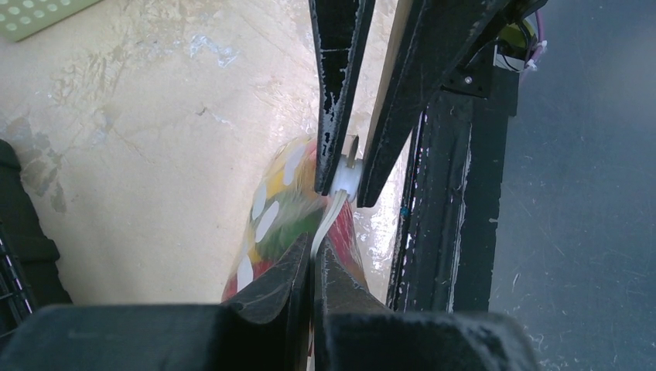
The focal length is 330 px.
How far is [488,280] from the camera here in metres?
0.40

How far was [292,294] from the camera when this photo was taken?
84 millimetres

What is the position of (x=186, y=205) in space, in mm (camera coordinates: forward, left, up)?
(371, 163, -21)

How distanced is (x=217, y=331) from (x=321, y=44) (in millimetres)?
64

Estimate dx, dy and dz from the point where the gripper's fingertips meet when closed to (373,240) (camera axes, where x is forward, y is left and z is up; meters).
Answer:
(0.247, -0.056, -0.039)

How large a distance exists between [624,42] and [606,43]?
3.0 cm

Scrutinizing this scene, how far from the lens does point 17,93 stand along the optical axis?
36.5cm

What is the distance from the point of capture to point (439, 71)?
0.08 m

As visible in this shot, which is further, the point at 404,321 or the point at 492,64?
the point at 492,64

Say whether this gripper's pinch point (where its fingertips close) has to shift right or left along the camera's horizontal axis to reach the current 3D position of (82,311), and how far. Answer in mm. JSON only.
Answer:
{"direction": "left", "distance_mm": 19}

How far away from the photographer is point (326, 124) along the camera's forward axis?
0.09 m

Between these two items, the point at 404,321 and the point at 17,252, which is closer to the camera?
the point at 404,321

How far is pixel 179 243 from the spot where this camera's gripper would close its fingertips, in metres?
0.27

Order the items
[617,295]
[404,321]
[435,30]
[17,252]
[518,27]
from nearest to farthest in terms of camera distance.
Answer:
[404,321], [435,30], [17,252], [617,295], [518,27]

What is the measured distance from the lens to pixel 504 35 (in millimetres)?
460

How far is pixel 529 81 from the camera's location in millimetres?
457

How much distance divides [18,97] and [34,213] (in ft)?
0.44

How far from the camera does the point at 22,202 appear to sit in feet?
1.08

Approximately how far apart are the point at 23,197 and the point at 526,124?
0.59m

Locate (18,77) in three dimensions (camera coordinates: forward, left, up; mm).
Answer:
(368, 349, 121)

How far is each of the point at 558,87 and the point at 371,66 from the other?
266 millimetres

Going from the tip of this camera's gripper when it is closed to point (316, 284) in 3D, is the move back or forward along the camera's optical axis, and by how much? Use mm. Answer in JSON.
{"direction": "back", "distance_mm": 55}

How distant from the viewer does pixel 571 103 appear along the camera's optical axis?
46.0 cm

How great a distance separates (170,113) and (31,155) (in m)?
0.15

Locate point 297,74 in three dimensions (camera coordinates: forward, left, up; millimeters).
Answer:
(418, 44, 141)

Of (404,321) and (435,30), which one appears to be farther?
(435,30)

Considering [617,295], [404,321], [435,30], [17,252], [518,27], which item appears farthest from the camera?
[518,27]
